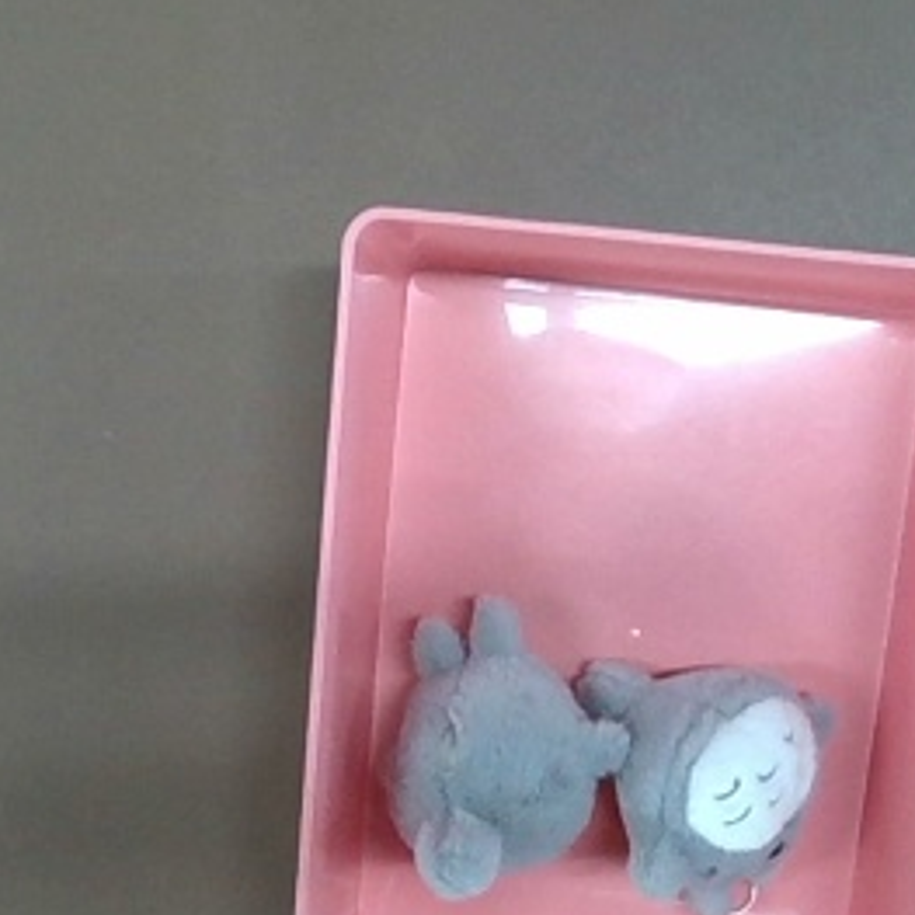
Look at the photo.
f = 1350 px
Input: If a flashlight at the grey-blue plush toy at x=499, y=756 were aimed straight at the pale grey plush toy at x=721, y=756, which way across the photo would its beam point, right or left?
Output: right
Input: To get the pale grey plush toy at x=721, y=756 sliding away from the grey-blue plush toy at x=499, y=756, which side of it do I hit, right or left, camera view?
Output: left
